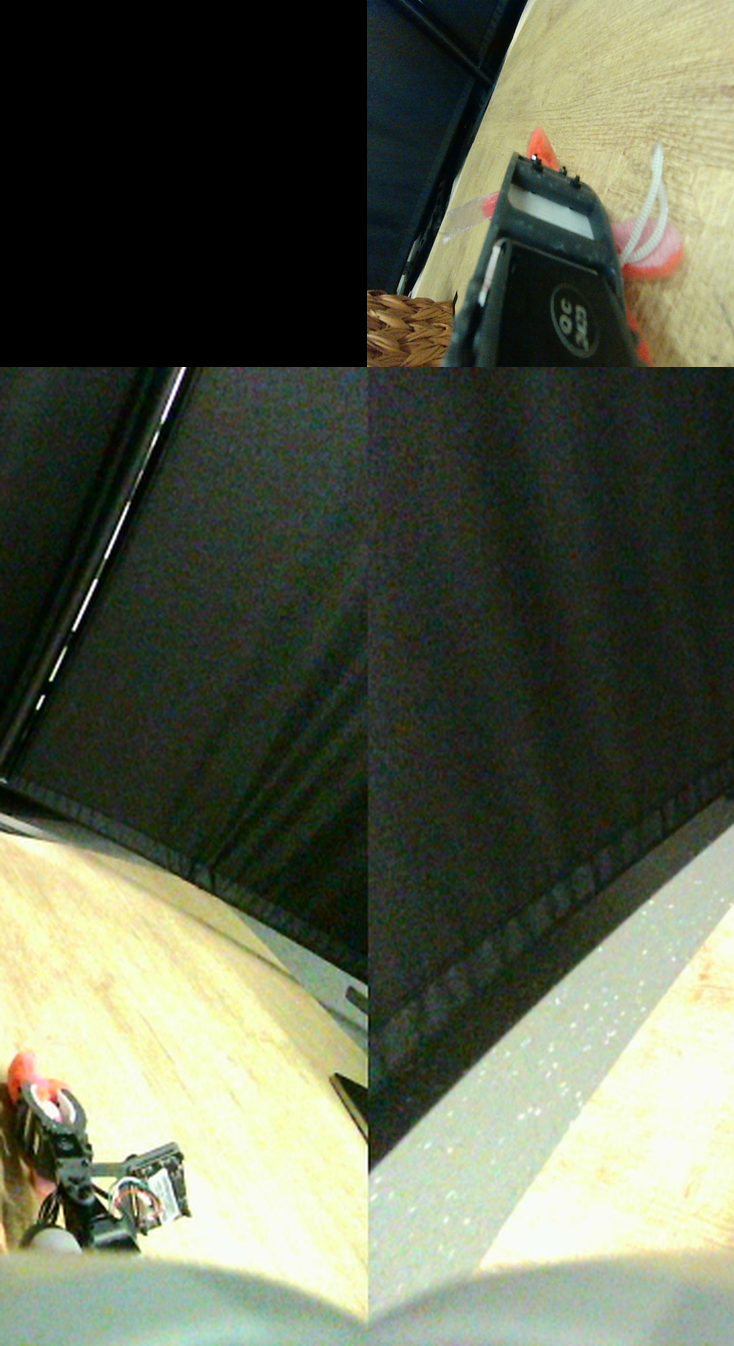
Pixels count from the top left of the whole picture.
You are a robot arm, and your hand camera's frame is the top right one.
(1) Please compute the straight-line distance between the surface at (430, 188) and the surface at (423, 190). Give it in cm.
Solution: 1.3
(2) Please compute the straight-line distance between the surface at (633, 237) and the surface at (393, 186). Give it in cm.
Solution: 49.2
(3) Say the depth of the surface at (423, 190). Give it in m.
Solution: 0.460
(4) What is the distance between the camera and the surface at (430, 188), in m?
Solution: 0.462
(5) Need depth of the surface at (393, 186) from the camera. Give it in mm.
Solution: 433
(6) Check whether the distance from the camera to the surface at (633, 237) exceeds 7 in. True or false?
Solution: false
